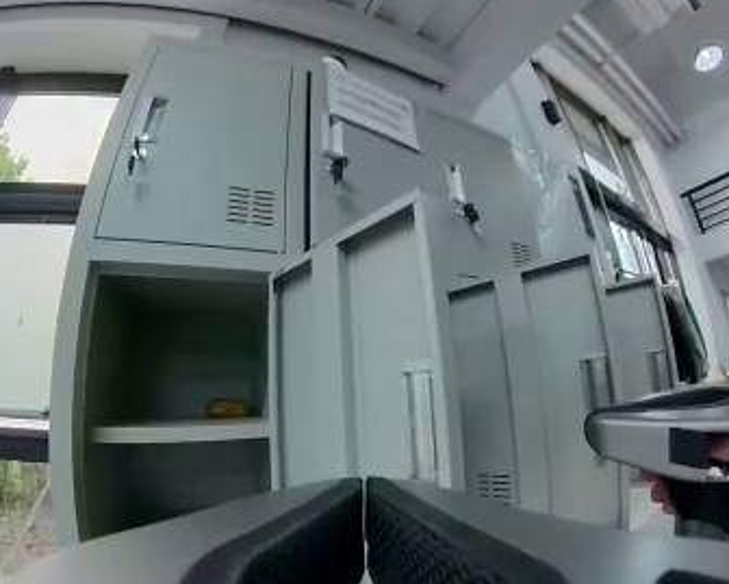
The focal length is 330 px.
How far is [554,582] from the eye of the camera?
0.142 feet

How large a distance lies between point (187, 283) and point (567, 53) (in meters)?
5.214

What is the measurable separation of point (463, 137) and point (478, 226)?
0.842 ft

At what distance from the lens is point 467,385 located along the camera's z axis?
1.721 feet

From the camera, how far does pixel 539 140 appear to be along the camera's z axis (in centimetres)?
201.3

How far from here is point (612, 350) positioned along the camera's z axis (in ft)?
1.219

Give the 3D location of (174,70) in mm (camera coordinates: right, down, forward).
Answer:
(-334, -400, 483)

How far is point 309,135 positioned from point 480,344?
18.34 inches

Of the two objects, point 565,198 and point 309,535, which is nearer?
point 309,535

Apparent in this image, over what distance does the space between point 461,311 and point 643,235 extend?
179.83 inches

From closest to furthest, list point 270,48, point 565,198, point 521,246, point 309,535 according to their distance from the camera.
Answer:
point 309,535
point 521,246
point 565,198
point 270,48

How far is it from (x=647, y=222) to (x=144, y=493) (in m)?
5.359

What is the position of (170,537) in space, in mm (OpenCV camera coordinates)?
(-47, 58, 59)

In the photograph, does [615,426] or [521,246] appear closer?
[615,426]

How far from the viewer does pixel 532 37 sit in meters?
1.271

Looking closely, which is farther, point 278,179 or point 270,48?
point 270,48

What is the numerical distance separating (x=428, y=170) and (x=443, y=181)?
0.041 m

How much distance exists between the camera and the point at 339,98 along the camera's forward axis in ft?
1.892

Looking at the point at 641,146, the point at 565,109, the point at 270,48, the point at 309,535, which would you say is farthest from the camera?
the point at 641,146

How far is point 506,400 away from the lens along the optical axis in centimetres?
46.5

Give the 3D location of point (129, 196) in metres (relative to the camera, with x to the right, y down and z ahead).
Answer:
(-0.326, -0.138, 0.396)

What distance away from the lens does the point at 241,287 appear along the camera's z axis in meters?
0.487

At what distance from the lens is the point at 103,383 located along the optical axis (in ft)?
1.302
